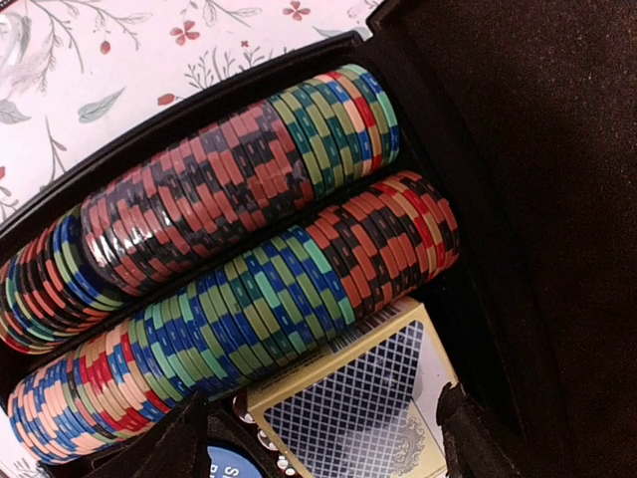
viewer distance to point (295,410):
0.097 m
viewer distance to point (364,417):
0.101 m
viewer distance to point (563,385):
0.117 m
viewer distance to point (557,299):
0.108 m
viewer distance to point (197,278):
0.104 m
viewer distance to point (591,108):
0.072 m
